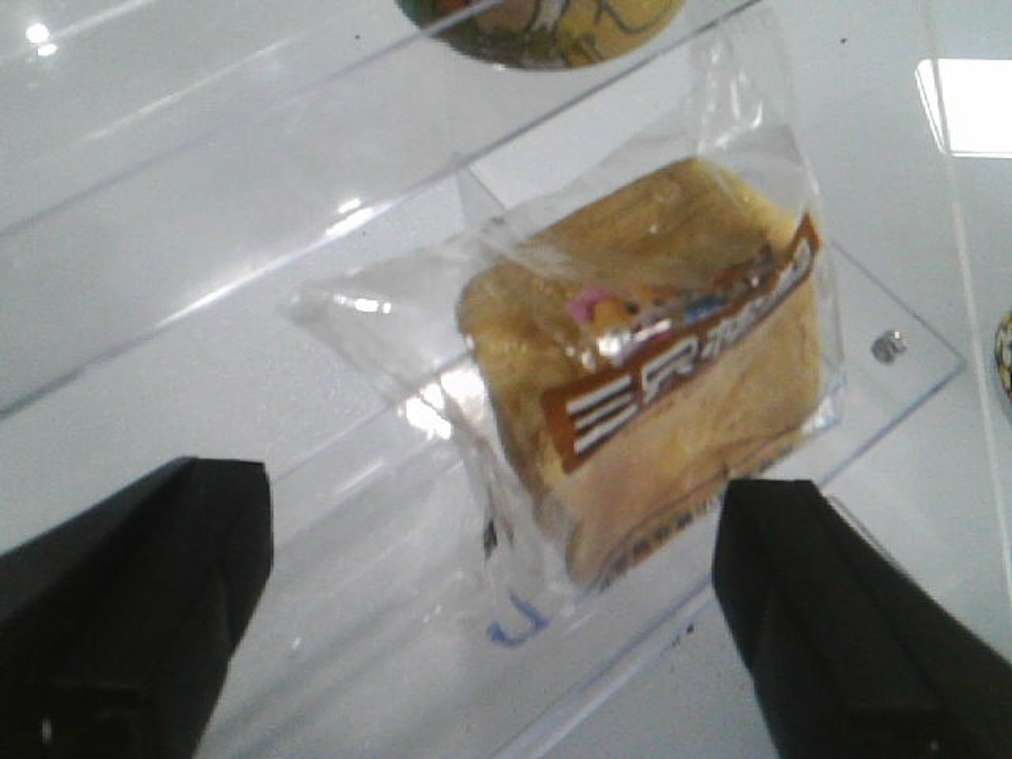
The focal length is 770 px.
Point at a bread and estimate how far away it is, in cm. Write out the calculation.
Position in the image: (652, 367)
Edges: (504, 448), (811, 262)
Size in the image = sqrt((811 - 504)**2 + (448 - 262)**2) = 359 px
Actual size ~ 7.2 cm
Distance = focal length * actual size / size in the image = 770 * 7.2 / 359 = 15.4 cm
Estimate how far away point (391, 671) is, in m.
0.28
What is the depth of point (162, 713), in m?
0.07
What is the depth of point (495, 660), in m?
0.28
